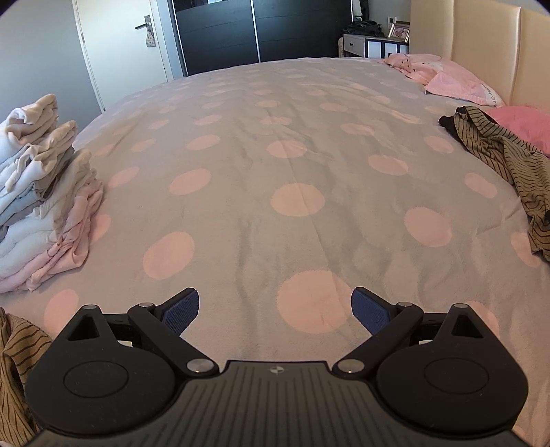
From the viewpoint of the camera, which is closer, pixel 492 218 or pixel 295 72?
pixel 492 218

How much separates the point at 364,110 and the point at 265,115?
0.25 m

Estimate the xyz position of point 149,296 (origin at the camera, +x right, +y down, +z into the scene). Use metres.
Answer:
(-0.138, 0.073, 0.248)

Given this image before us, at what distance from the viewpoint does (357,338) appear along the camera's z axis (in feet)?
0.66

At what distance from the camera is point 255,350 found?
0.667 feet

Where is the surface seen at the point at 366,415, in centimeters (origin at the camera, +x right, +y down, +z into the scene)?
(1.9, 4.0, 4.2)

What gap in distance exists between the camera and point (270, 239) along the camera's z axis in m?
0.29

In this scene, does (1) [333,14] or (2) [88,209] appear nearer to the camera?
(2) [88,209]

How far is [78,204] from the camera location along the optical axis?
0.998ft

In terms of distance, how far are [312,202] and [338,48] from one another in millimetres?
2318

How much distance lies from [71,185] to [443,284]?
20.29 inches

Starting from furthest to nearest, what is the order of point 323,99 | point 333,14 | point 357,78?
1. point 333,14
2. point 357,78
3. point 323,99

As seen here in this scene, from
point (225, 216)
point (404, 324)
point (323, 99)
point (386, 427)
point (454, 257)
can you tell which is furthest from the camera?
point (323, 99)

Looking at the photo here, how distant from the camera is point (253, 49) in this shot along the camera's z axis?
1.89 metres

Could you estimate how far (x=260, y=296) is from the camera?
241 mm

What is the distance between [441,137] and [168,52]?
2.32m

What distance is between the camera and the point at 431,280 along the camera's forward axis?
23.1cm

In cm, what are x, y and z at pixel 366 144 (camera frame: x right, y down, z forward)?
(16.7, -15.7, 44.0)

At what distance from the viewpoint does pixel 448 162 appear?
1.272 feet

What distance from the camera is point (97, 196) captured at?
14.48 inches

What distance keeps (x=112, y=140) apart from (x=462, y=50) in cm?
159.3

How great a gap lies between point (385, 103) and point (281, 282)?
619 mm

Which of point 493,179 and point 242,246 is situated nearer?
point 242,246
